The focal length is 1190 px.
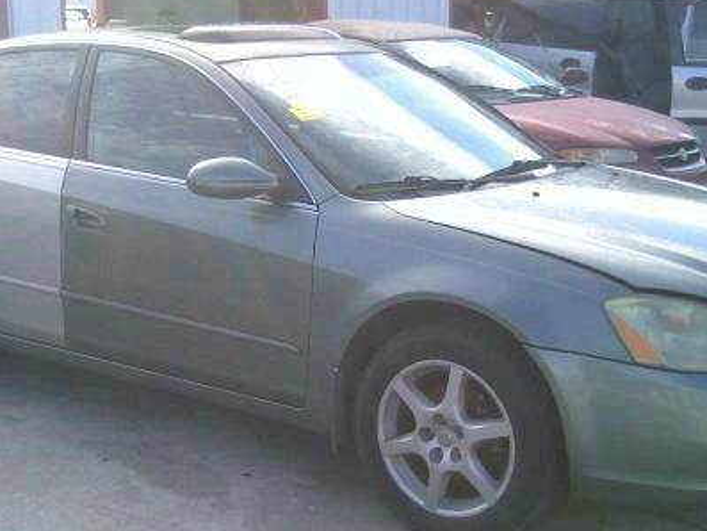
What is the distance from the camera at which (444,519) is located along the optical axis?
362cm

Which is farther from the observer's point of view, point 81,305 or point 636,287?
point 81,305

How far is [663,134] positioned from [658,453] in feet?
15.2

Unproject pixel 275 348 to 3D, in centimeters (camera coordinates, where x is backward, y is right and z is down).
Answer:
(-392, -26, 27)

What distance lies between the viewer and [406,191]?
13.1 feet

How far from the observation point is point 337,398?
150 inches

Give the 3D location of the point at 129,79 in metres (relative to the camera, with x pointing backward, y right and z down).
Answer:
(-4.49, -0.85, -0.70)

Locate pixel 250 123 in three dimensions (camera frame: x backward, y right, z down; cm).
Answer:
(-410, -36, -49)

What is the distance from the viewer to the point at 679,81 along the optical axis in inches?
408

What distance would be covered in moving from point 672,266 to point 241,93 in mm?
1605

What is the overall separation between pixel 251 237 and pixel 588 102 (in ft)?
15.2

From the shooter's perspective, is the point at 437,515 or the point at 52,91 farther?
the point at 52,91

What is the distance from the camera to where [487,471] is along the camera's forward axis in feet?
11.7

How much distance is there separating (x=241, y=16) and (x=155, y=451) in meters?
16.6

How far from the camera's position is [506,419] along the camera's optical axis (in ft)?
11.3

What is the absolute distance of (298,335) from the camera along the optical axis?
387cm

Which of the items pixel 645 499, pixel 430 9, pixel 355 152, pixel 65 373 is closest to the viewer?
pixel 645 499

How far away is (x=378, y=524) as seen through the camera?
12.5 feet

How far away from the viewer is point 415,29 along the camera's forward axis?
8722 millimetres

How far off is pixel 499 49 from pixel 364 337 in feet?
18.0

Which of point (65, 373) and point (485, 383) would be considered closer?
point (485, 383)

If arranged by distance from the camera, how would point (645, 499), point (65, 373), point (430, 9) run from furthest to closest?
point (430, 9) → point (65, 373) → point (645, 499)

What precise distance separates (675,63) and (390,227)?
738 cm
